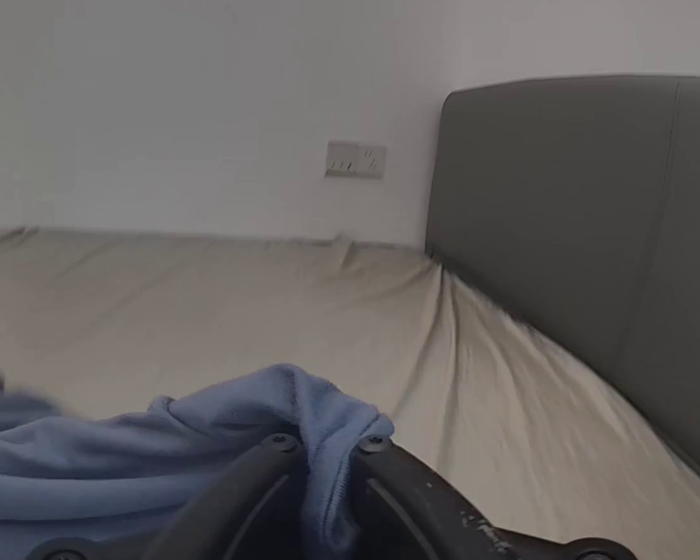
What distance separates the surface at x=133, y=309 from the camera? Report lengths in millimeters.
555
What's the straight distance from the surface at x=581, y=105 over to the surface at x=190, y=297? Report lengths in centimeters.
78.9
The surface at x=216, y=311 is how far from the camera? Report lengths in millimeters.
595
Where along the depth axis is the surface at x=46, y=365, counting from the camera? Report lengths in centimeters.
37.0
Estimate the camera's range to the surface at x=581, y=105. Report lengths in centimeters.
49.7
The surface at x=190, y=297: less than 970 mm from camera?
Yes
